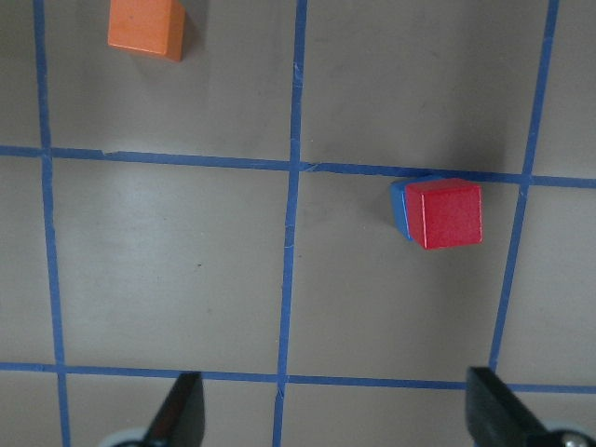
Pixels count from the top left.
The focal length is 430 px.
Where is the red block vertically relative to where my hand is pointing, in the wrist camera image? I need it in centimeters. up: 5.0
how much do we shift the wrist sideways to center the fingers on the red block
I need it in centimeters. right: 10.3
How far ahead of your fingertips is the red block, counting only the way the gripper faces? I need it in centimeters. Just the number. 19.6
